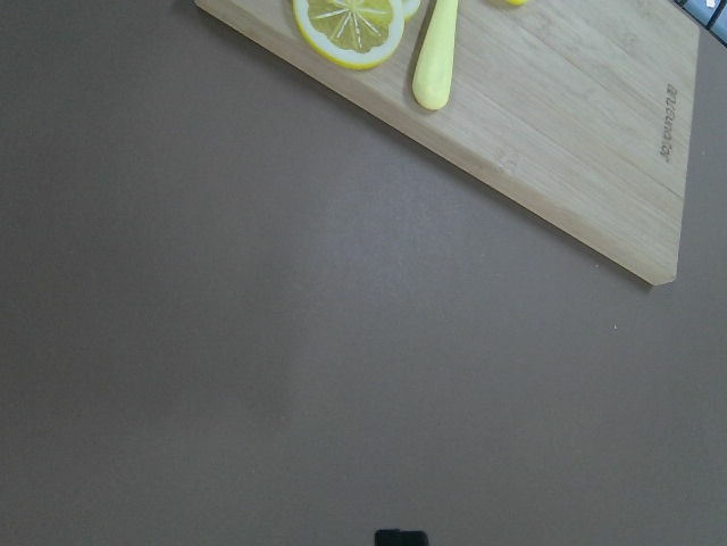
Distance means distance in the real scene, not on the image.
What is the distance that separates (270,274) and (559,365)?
6.93 inches

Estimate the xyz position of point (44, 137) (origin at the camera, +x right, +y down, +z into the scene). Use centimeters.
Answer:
(-13.4, -5.8, 22.0)

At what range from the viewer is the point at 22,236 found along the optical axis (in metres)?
0.21

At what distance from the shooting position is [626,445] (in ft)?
1.03

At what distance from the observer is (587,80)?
0.36 m

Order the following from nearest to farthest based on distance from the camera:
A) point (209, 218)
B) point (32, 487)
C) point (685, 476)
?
point (32, 487), point (209, 218), point (685, 476)

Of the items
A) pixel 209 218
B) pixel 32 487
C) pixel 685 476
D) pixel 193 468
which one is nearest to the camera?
pixel 32 487

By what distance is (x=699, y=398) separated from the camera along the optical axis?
13.83 inches

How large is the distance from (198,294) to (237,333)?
24 millimetres

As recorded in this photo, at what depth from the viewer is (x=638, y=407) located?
1.068 ft

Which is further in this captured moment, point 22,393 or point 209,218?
point 209,218

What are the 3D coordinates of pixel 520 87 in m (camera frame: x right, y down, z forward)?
(0.097, -0.117, 0.327)

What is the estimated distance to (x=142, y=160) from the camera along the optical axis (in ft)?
0.77

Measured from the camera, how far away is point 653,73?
39.2 centimetres

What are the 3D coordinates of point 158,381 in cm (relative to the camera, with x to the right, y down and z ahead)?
(-8.4, 4.3, 21.5)

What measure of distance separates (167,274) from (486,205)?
0.605 ft

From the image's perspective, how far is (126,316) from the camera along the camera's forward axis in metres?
0.22

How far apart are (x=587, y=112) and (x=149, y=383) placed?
1.017 ft

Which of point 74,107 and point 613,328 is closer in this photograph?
point 74,107

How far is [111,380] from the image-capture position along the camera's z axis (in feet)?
0.68

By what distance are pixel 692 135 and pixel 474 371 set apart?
300 millimetres

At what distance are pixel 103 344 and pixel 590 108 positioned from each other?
321 millimetres

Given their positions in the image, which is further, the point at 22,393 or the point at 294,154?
the point at 294,154
